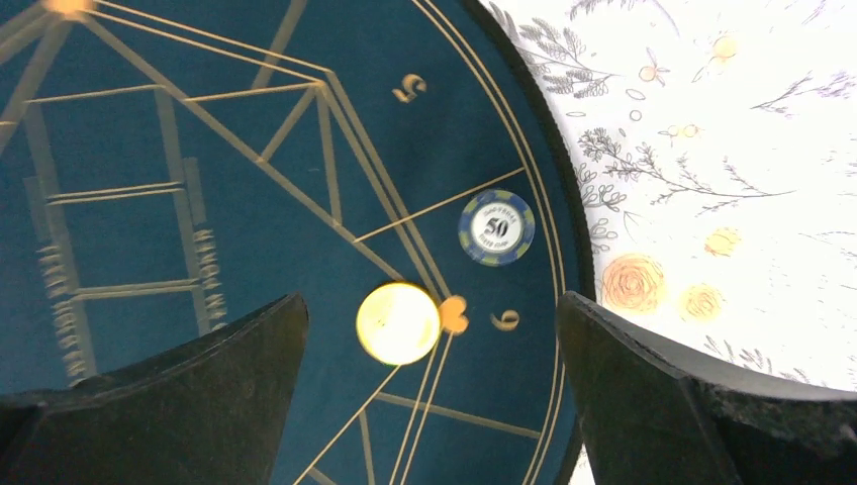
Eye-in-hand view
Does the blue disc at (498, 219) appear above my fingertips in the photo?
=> yes
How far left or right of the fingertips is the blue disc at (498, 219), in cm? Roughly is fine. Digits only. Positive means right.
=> +4
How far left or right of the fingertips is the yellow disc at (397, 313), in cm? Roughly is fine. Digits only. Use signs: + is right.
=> -2
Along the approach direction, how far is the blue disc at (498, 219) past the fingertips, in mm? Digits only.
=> 80
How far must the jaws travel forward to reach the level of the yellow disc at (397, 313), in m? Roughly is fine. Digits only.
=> 0.06
